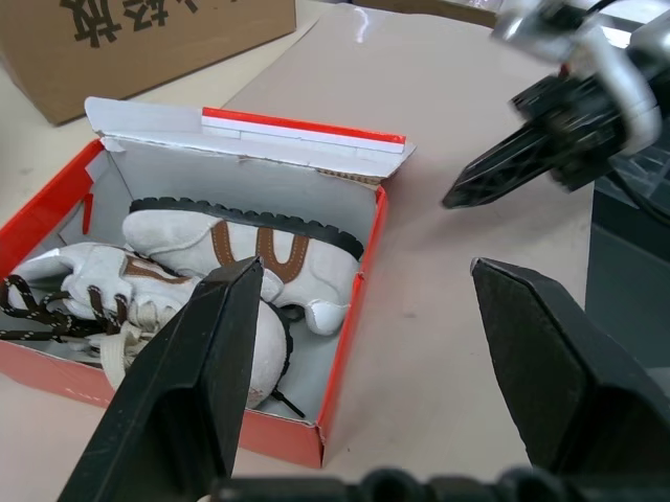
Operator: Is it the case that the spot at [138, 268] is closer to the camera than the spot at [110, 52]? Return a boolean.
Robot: true
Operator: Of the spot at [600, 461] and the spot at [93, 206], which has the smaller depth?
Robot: The closer one is the spot at [600, 461].
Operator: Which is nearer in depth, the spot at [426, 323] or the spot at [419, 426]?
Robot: The spot at [419, 426] is nearer.
